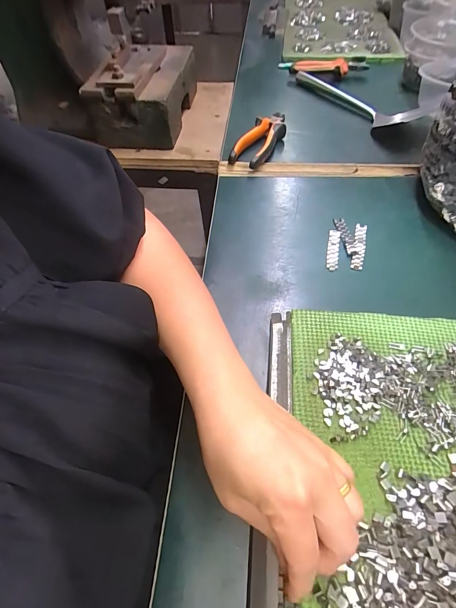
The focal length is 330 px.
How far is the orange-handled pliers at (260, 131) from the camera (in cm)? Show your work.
Edges: (284, 116), (249, 167)
True span parallel to the image plane ≈ 9.7 cm
Apparent span = √((284 − 249)² + (167 − 116)²) = 62 px
Distance = focal length × true span ÷ apparent span = 330 × 9.7 ÷ 62 = 51.6 cm
